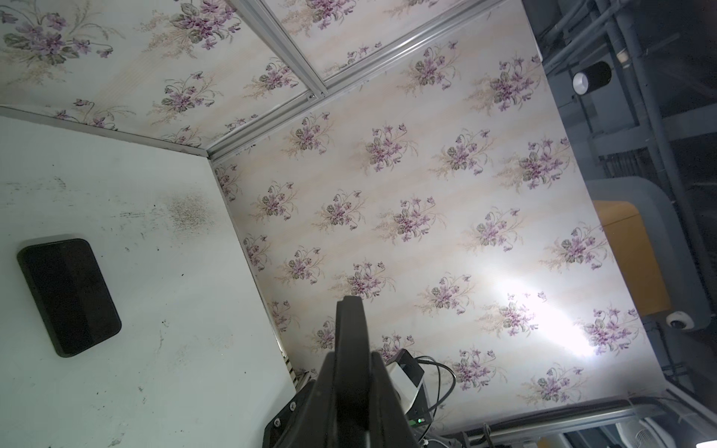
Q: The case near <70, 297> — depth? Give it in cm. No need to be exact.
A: 36
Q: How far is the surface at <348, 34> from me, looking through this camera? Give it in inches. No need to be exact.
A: 23
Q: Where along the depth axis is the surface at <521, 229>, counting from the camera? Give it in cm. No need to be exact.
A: 70
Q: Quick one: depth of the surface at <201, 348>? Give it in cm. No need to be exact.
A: 52
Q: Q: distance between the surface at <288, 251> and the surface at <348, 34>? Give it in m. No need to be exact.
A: 0.59
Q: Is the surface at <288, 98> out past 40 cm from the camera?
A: yes
